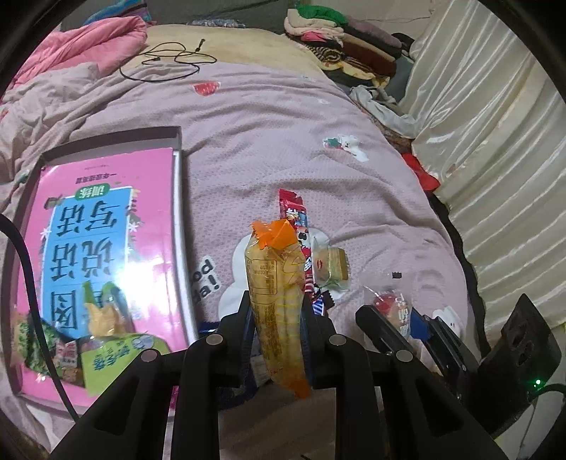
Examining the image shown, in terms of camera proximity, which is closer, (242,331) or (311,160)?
(242,331)

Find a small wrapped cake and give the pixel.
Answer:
(333,264)

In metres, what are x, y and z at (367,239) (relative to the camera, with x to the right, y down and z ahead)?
(0.117, -0.003, 0.272)

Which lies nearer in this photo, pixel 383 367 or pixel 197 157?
pixel 383 367

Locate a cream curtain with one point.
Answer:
(495, 142)

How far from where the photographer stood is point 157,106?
0.273m

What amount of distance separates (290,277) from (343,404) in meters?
0.059

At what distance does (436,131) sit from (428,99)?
37.2 cm

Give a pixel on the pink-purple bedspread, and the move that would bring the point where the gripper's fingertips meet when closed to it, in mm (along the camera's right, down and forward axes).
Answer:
(283, 124), offset (9, -236, 205)

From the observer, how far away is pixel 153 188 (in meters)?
0.207

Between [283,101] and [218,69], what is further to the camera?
[218,69]

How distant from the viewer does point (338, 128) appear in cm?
38.6

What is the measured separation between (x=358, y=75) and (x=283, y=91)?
51.04 inches

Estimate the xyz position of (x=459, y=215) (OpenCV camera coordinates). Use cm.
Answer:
(118.9, -17.7, 106.2)

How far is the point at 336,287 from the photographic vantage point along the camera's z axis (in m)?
0.225

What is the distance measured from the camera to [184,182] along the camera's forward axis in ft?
0.744

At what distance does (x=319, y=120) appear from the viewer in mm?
380

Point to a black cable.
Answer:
(157, 56)

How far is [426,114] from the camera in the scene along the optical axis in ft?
3.672

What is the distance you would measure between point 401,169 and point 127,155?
492 millimetres

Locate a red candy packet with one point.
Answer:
[295, 219]

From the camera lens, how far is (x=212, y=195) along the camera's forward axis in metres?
0.227
